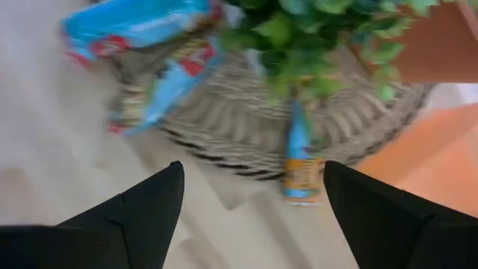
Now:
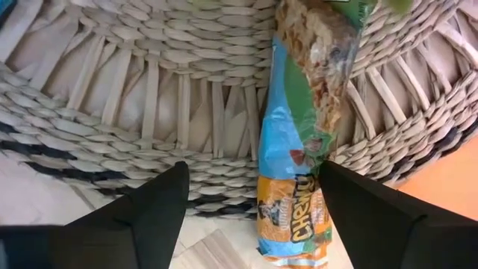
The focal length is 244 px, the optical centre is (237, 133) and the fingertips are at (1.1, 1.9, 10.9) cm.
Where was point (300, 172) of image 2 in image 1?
[306, 157]
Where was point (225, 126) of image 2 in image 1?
[270, 136]
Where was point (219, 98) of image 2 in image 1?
[267, 124]
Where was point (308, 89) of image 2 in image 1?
[309, 122]
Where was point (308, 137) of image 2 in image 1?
[310, 141]
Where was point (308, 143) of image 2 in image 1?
[310, 144]
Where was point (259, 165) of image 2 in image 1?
[287, 154]
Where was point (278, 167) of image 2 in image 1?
[296, 154]
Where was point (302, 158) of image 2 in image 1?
[307, 151]
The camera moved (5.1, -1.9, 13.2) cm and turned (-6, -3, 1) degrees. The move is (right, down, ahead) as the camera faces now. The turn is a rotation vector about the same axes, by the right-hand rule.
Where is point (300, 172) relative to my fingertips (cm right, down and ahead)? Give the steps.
In image 1: (306, 157)
Lens distortion: small
With the camera's turn undone = (306, 157) rotated by (6, 3, -1) degrees = (320, 130)
Shift in y = 130 − 172 = -42 px
Pixels from centre = 130 − 133 = -3 px
Depth = (focal length × move down − pixels from centre × move ahead) ÷ shift = (244 × (-1.9) − (-3) × 13.2) ÷ (-42) = (-463.6 − (-39.6)) ÷ (-42) = -424 ÷ (-42) = 10.1 cm
Right of the camera = (x − centre x) × depth ÷ focal length = (300 − 237) × 10.1 ÷ 244 = 2.6 cm
Down from the camera = (y − centre y) × depth ÷ focal length = (172 − 133) × 10.1 ÷ 244 = 1.6 cm
Offset = (right, down, depth) − fingertips = (2.6, 1.6, 10.1) − (1.1, 1.9, 10.9) = (1.5, -0.3, -0.8) cm
Between the fingers? yes
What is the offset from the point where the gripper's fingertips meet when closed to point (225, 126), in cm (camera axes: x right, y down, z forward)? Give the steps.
In image 1: (270, 136)
Lens distortion: small
With the camera's turn undone = (270, 136) rotated by (6, 3, -1) degrees = (283, 110)
Shift in x = 283 − 225 = 58 px
Pixels from centre = 283 − 237 = 46 px
Depth = (focal length × move right − pixels from centre × move ahead) ÷ shift = (244 × 5.1 − 46 × 13.2) ÷ 58 = (1244.4 − 607.2) ÷ 58 = 637.2 ÷ 58 = 11.0 cm
Right of the camera = (x − centre x) × depth ÷ focal length = (225 − 237) × 11.0 ÷ 244 = -0.5 cm
Down from the camera = (y − centre y) × depth ÷ focal length = (126 − 133) × 11.0 ÷ 244 = -0.3 cm
Offset = (right, down, depth) − fingertips = (-0.5, -0.3, 11.0) − (1.1, 1.9, 10.9) = (-1.6, -2.2, 0.1) cm
Between the fingers? no
